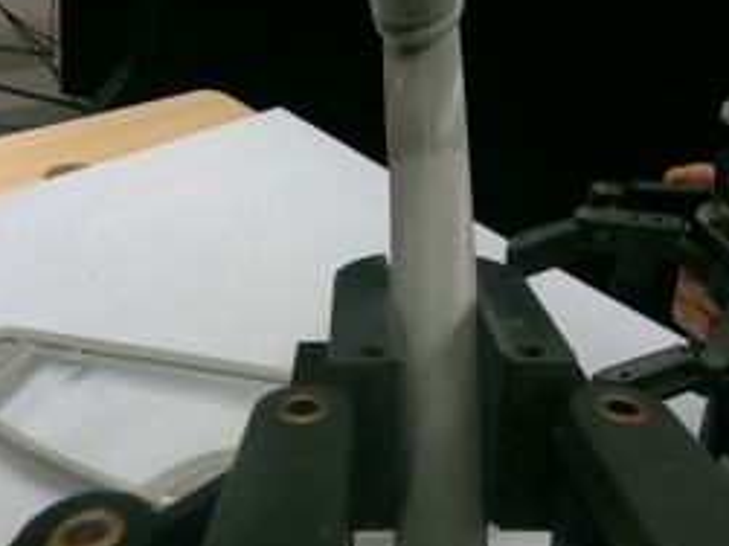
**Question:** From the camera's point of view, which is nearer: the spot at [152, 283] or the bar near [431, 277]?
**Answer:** the bar near [431, 277]

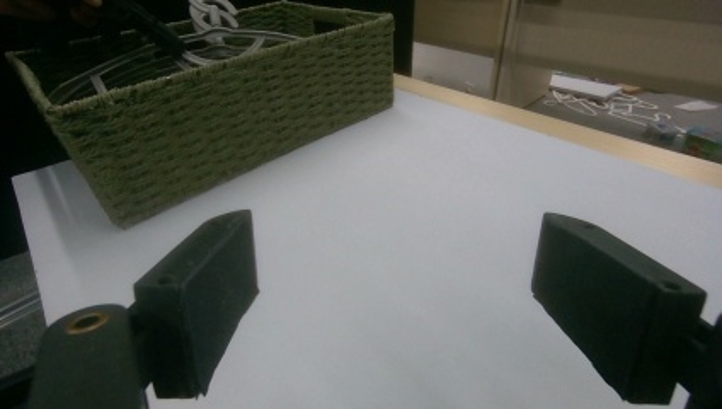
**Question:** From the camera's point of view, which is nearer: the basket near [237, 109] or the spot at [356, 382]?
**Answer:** the spot at [356, 382]

